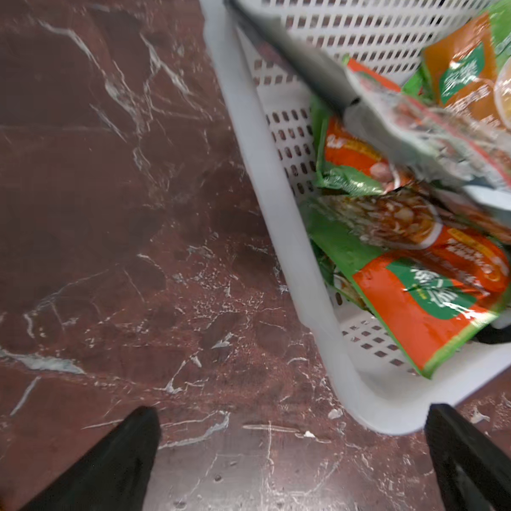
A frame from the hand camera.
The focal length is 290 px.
**Question:** In the direction the gripper is pointing, how far off is the basket @ (382, 30)?
a) 38 cm
b) 24 cm
**Answer:** b)

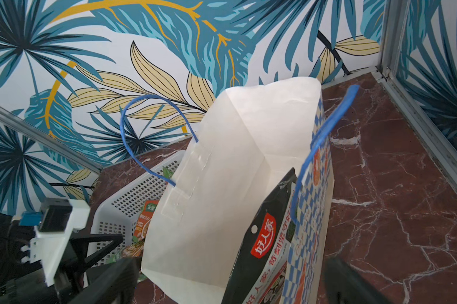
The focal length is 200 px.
**Question:** In the direction the gripper is pointing, how far off is the bag @ (260, 125)?
a) 72 cm
b) 47 cm
c) 31 cm
d) 111 cm
**Answer:** c)

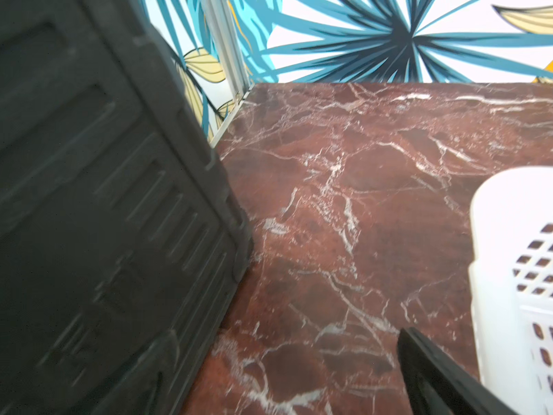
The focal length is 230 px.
**Question:** In the direction the gripper is pointing, how far off is the basket @ (543, 274)?
a) 6 cm
b) 3 cm
**Answer:** a)

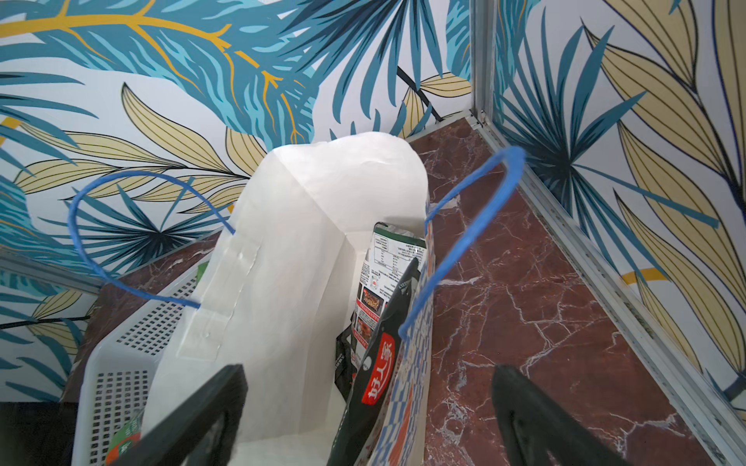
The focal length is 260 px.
**Question:** In the direction the gripper is pointing, how far off is the bag @ (276, 290)?
a) 43 cm
b) 5 cm
c) 21 cm
d) 10 cm
**Answer:** c)

